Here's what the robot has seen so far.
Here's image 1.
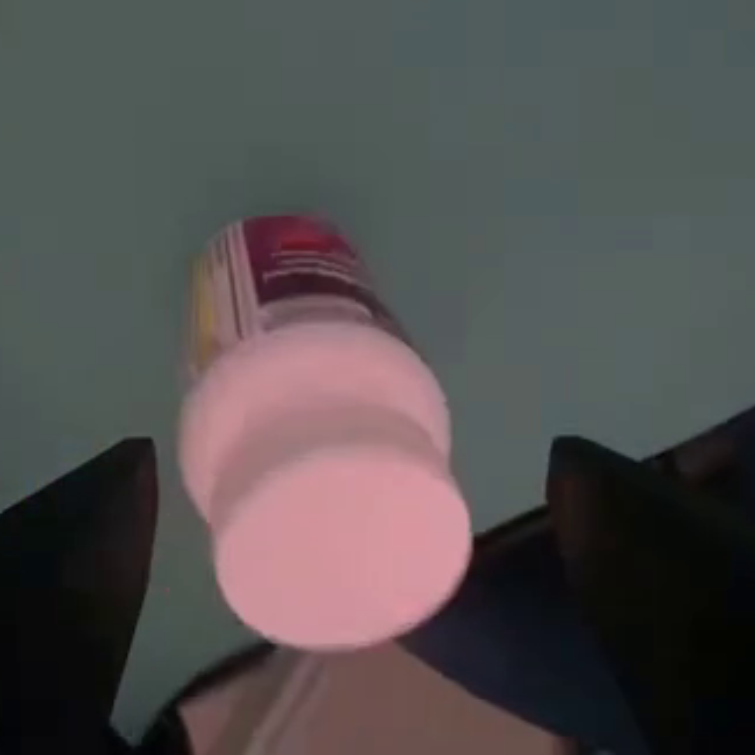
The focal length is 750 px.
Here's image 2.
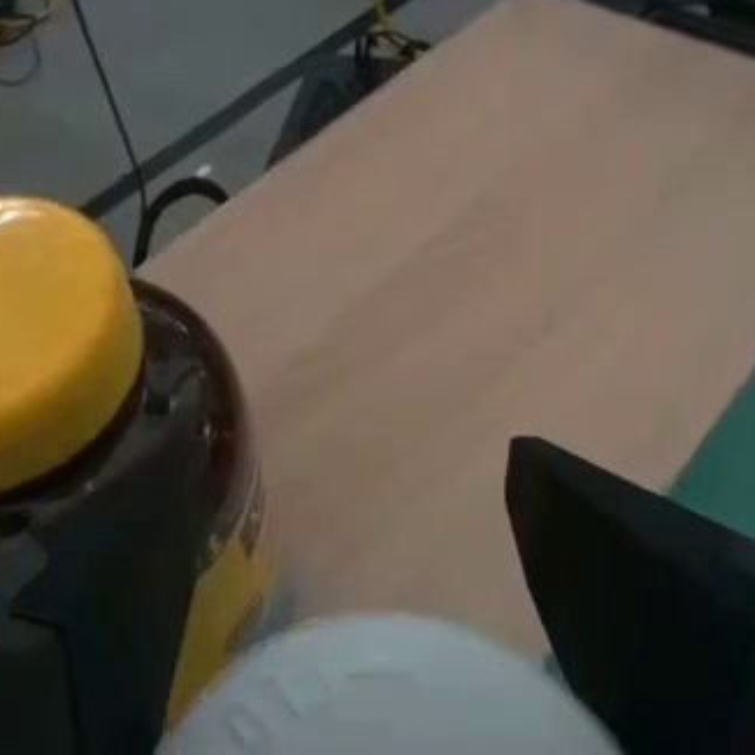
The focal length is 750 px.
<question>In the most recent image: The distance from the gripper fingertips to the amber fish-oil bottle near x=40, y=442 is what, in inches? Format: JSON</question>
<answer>{"answer_in": 1.7}</answer>
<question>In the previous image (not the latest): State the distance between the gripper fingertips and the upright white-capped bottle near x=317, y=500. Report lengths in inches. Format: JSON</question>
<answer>{"answer_in": 1.1}</answer>
